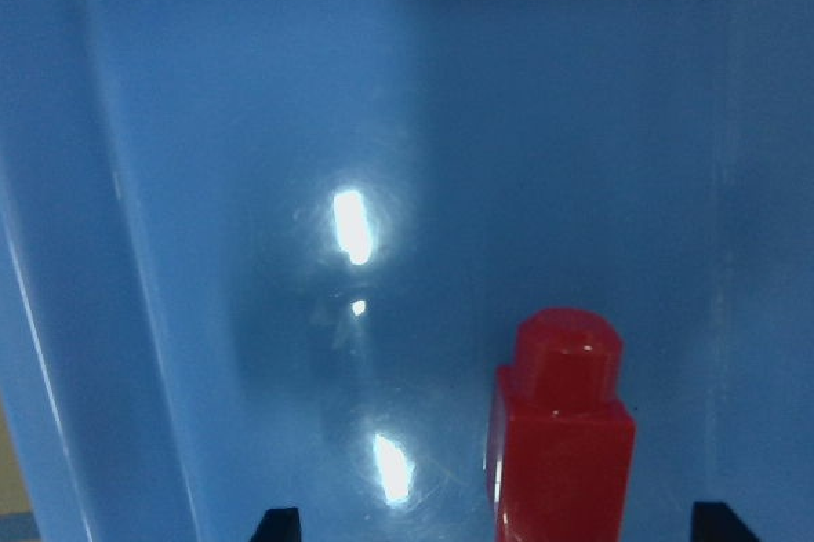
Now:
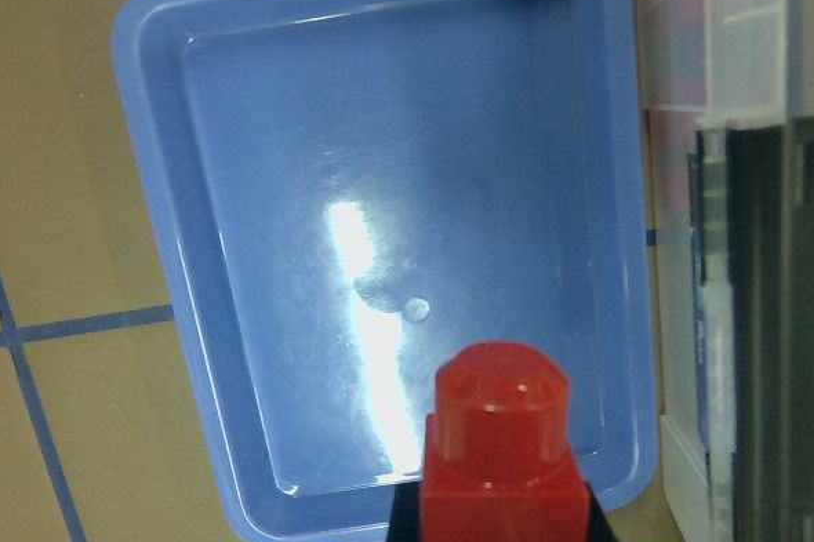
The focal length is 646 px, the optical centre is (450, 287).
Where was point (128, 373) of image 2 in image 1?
out of view
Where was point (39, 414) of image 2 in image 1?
out of view
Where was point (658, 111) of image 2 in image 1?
out of view
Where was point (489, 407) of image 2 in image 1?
moved
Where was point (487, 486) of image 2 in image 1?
moved
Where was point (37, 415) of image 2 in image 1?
out of view
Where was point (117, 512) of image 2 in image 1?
out of view
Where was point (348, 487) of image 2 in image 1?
out of view
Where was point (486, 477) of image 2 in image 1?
moved
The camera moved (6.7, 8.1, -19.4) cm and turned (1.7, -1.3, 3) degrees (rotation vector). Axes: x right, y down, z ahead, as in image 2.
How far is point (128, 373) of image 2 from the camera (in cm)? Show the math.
Match in image 1: out of view, so can't triangulate
Estimated depth ≈ 41.9 cm
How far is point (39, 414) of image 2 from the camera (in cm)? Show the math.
Match in image 1: out of view, so can't triangulate
Estimated depth ≈ 42.7 cm
